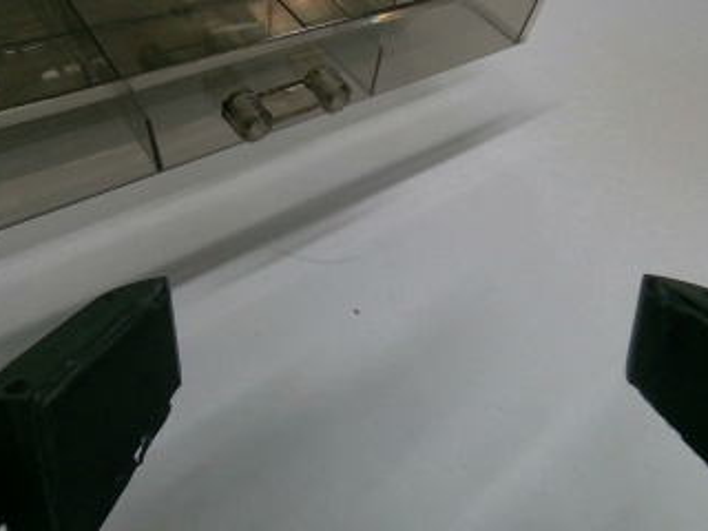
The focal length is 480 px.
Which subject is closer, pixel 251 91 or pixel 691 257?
pixel 251 91

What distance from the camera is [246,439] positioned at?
12.6cm

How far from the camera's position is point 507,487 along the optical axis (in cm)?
12.6

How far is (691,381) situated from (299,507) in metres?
0.09

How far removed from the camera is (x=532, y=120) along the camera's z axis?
8.55 inches

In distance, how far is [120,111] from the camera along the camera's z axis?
10.9cm

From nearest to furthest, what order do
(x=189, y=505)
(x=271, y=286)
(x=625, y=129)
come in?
(x=189, y=505), (x=271, y=286), (x=625, y=129)

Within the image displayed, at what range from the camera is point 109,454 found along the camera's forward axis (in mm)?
68

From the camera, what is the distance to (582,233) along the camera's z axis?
18.1 cm

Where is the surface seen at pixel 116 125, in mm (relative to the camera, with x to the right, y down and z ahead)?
(-56, -33, 112)

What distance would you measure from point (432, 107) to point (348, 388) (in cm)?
13.6

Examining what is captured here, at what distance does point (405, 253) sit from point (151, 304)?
0.337 ft

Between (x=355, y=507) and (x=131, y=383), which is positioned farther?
(x=355, y=507)

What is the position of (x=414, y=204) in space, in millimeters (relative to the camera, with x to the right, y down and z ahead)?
(23, -23, 180)

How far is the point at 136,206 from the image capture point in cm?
16.6

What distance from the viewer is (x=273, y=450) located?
4.94 inches

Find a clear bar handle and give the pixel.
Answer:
[286, 102]
